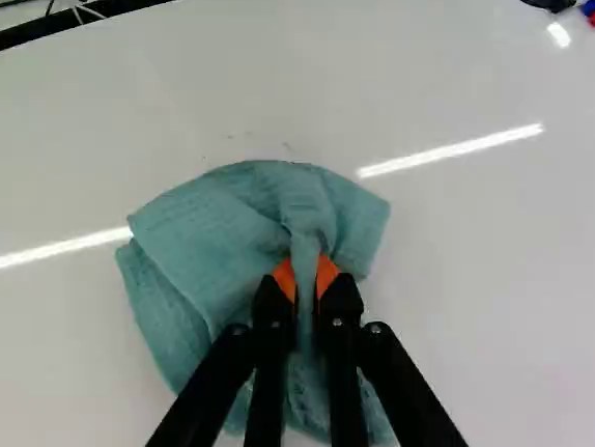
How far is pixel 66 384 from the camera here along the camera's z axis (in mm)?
192

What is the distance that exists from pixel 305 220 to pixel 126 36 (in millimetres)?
313

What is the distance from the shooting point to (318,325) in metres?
0.122

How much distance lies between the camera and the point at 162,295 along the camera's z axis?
0.577 ft

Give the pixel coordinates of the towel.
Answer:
(213, 238)

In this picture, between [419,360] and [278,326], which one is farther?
[419,360]

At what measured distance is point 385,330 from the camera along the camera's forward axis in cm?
12.1

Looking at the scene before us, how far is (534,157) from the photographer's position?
0.762ft

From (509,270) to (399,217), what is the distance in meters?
0.102

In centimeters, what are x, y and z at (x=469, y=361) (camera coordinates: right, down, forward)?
(13.6, 10.9, 19.0)

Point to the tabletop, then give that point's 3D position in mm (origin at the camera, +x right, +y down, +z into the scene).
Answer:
[481, 278], at (157, 47, 206)

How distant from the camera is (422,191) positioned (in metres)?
0.228

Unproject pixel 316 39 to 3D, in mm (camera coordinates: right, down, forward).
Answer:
(21, -205, 275)

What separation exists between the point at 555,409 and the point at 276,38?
0.428 m

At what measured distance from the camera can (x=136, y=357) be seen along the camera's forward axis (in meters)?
0.198

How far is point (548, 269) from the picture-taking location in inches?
8.09

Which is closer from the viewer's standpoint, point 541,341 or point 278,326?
point 278,326

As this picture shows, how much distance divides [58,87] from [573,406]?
56.4 centimetres

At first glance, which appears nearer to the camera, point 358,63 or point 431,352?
point 431,352
